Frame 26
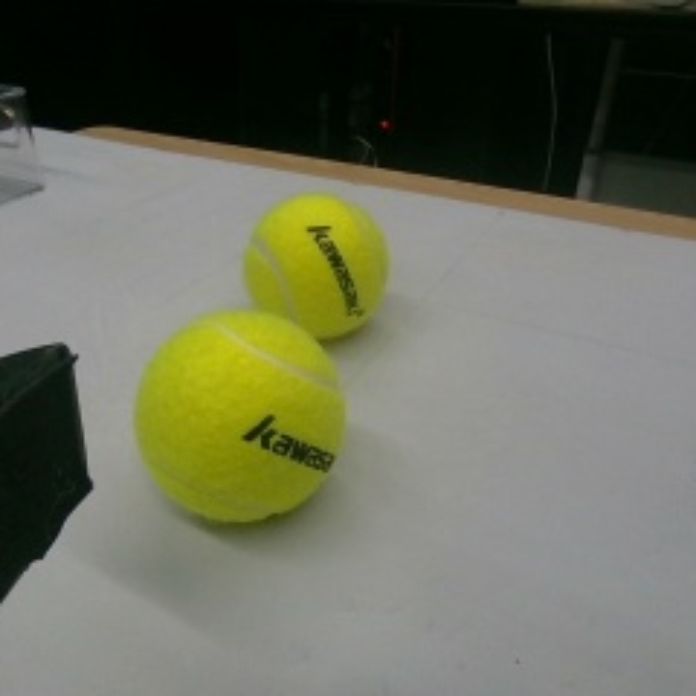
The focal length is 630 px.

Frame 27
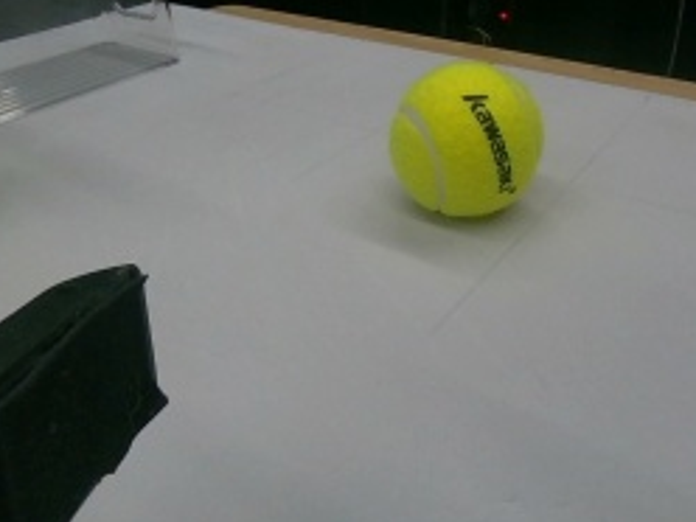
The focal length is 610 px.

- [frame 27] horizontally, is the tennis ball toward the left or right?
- Right.
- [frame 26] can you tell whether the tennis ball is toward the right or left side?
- Left.
